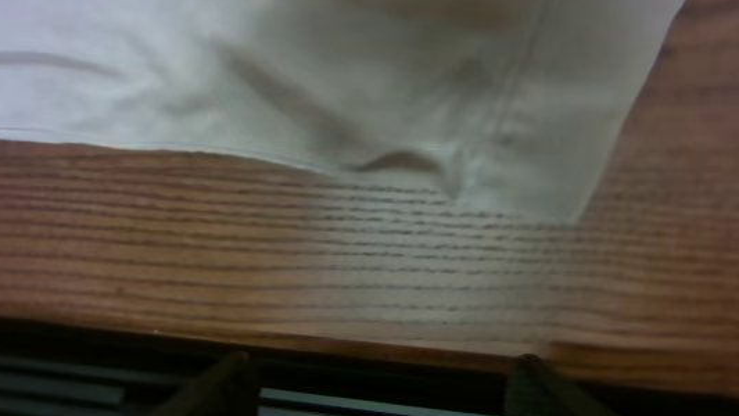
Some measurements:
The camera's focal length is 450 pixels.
Is the camera closer to pixel [578, 36] than to pixel [53, 198]?
Answer:
yes
I want to know how far pixel [258, 359] is from pixel [642, 0]. Answer in a sentence.
Answer:
It's about 191 millimeters.
quick check: pixel [687, 334] or pixel [642, 0] closer to cam? Answer in a sentence.
Answer:
It looks like pixel [642, 0] is nearer.
Tell me how far into the scene pixel [133, 78] sits, measured from the camera. Tell me briefly.
Answer:
135 millimeters.
depth of pixel [230, 14]
Answer in a sentence.
Answer:
It's about 122 millimeters away.
